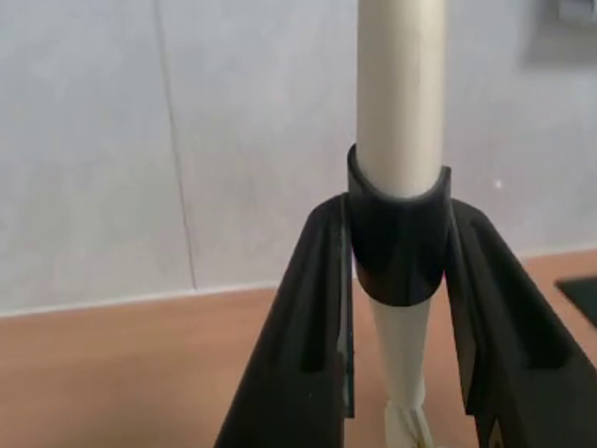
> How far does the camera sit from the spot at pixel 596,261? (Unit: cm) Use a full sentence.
The spot at pixel 596,261 sits 70.7 cm from the camera.
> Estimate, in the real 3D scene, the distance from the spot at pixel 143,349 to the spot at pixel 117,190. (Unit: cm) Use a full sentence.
The estimated distance from the spot at pixel 117,190 to the spot at pixel 143,349 is 18.6 cm.
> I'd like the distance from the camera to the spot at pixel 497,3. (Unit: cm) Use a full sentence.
From where the picture was taken, the spot at pixel 497,3 is about 57.4 cm away.
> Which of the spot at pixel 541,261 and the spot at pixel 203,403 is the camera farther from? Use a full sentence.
Between the spot at pixel 541,261 and the spot at pixel 203,403, the more distant from the lens is the spot at pixel 541,261.
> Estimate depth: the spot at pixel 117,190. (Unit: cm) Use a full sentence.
The camera sees the spot at pixel 117,190 at a depth of 62.3 cm.
